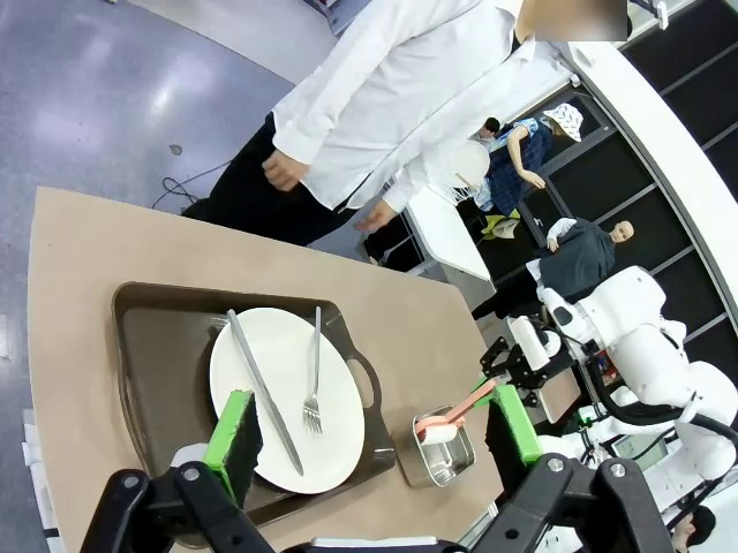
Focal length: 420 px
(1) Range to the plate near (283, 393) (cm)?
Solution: approximately 52.3 cm
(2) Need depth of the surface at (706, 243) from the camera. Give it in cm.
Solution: approximately 325.7 cm
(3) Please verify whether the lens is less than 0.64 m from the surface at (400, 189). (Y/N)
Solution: N
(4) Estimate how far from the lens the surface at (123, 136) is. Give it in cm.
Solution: approximately 157.1 cm
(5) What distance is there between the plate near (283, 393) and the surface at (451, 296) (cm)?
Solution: approximately 78.9 cm
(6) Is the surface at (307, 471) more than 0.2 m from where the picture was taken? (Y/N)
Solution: Y
